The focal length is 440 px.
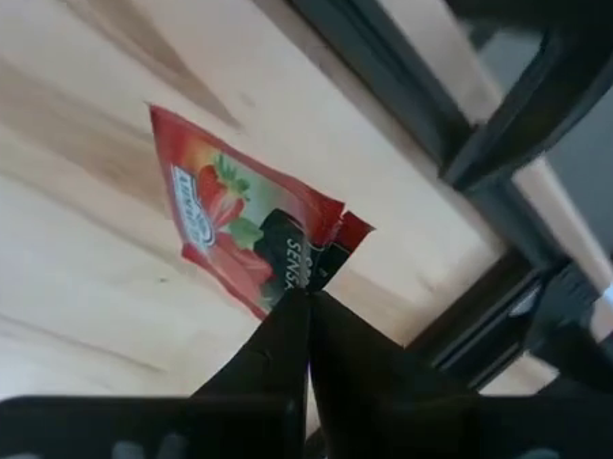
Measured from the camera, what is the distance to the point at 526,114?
0.190 metres

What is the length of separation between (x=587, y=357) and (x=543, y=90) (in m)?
0.233

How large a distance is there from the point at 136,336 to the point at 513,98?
204mm

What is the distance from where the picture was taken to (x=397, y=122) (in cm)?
20.7

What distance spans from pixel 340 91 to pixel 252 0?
0.052 m

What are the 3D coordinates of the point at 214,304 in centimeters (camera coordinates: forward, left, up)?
(22.2, 4.7, -3.8)

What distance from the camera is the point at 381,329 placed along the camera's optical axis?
284 mm

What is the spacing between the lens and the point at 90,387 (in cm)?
21.9

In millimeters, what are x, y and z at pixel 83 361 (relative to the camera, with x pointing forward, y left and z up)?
(209, 111, -66)

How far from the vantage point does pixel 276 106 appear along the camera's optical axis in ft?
0.589

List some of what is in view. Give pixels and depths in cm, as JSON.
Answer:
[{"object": "red strawberry sachet", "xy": [233, 216], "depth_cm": 12.7}]

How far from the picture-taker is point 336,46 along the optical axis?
168mm

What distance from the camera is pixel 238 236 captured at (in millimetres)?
126

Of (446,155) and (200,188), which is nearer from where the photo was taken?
(200,188)

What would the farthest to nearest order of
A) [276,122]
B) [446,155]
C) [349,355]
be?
[446,155] → [276,122] → [349,355]

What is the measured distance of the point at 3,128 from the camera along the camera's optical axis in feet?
0.471

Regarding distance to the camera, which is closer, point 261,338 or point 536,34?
point 261,338

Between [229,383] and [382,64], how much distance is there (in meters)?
0.148
